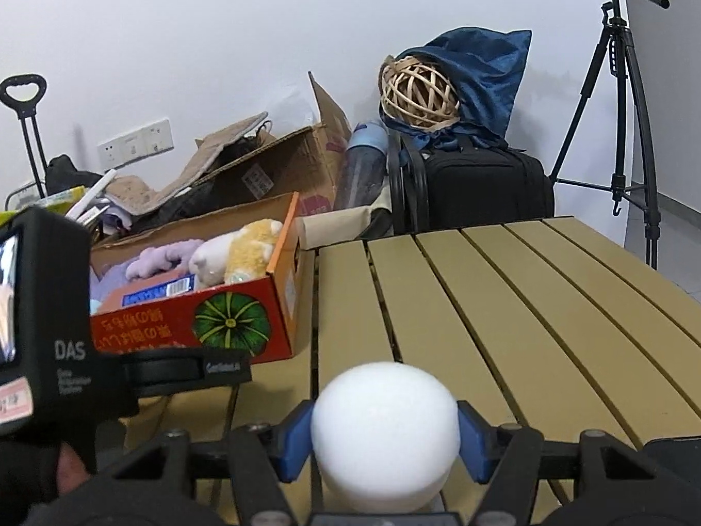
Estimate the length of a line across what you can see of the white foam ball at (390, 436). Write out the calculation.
True size ≈ 4.6 cm
Edge pixels: (312, 440), (459, 433)
Size in pixels = √((459 − 312)² + (440 − 433)²) = 147 px
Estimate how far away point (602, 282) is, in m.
0.326
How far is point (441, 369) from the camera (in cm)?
25.3
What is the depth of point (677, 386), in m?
0.205
